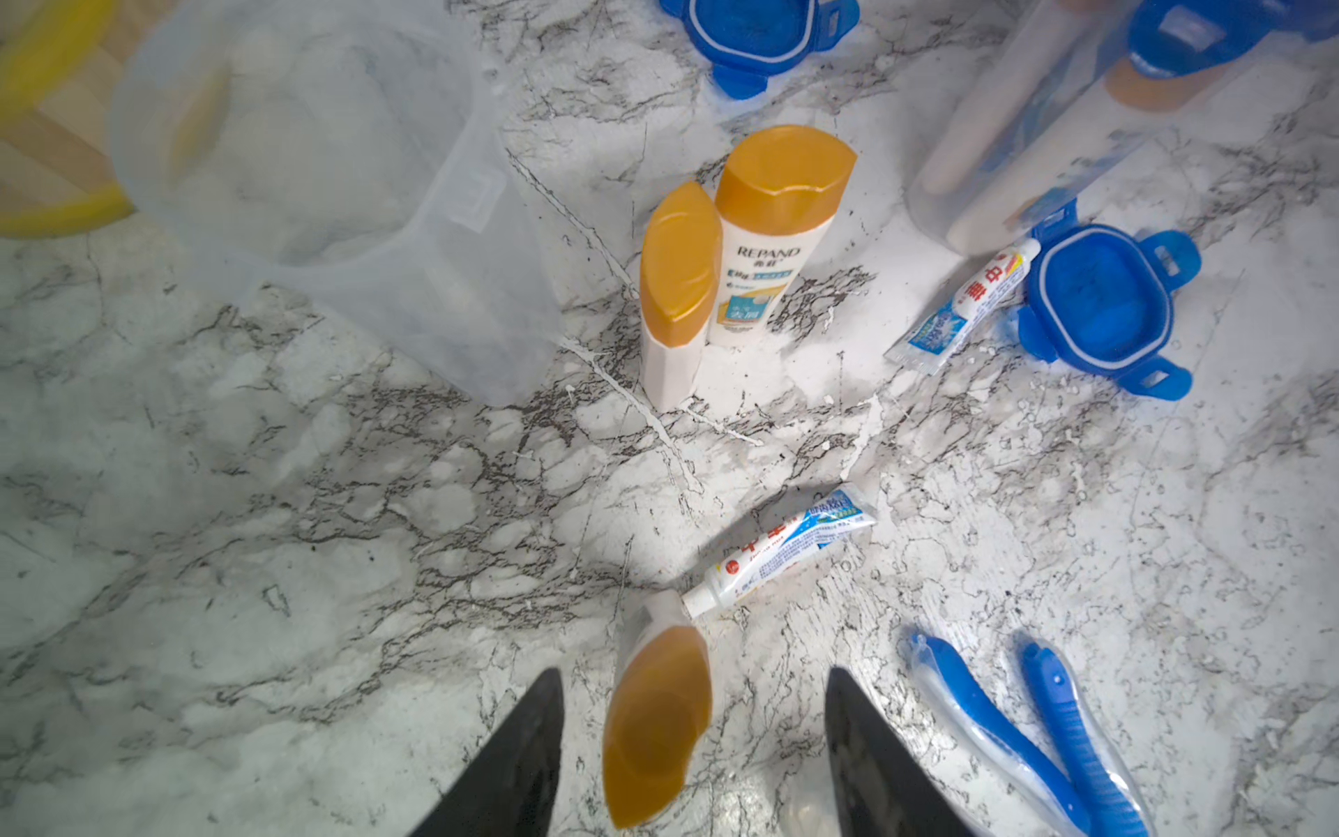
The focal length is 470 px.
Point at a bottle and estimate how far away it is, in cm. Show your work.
Pixel: (681, 245)
Edges: (640, 293), (713, 300)
Span in the image = √((713 - 640)² + (300 - 293)²) = 73 px
Actual span ≈ 2.1 cm
Depth = focal length · actual span / span in the image = 470 · 2.1 / 73 = 13.5 cm
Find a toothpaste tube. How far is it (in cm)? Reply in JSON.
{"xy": [923, 350], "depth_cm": 24.7}
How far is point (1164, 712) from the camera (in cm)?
23.7
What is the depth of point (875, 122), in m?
0.28
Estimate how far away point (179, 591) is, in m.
0.20
